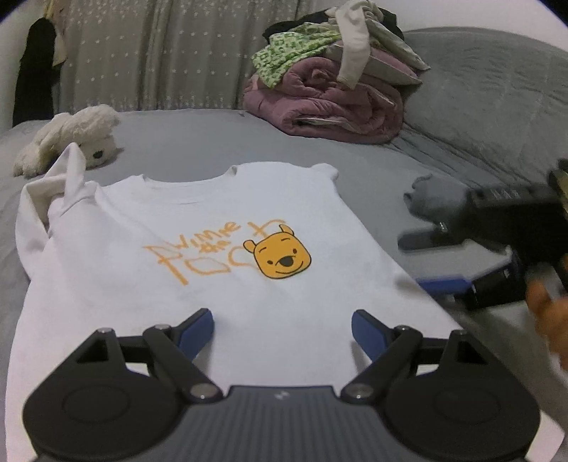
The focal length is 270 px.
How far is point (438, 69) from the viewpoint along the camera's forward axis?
739 millimetres

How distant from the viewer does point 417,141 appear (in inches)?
33.10

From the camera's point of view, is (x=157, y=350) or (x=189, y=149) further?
(x=189, y=149)

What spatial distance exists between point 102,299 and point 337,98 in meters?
0.905

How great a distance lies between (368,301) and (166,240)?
18.1 cm

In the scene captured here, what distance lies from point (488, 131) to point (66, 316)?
0.978 metres

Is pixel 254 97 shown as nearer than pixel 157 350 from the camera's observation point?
No

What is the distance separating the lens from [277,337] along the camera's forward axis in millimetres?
157

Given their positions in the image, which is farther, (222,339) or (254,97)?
(254,97)

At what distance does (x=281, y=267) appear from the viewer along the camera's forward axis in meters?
0.213

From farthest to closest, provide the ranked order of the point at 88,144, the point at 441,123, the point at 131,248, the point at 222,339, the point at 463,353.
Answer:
the point at 441,123 > the point at 88,144 > the point at 131,248 > the point at 222,339 > the point at 463,353

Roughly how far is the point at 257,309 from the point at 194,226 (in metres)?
0.124

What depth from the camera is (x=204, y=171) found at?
1.316 ft

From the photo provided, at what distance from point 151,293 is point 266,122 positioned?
97.3 centimetres

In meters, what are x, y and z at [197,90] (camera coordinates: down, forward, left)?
(-1.362, 1.891, 0.721)

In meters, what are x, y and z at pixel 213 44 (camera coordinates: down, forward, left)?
(-1.728, 1.686, 0.583)

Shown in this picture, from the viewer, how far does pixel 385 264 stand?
0.746ft

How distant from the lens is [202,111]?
3.712ft

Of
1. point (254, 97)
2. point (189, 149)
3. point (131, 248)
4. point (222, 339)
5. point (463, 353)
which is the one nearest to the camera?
point (463, 353)

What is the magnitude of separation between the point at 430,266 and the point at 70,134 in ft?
1.929

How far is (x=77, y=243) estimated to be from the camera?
0.172 metres

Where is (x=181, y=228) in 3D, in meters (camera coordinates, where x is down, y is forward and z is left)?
(-0.022, 0.248, 0.099)

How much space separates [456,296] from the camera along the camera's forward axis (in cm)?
20.2
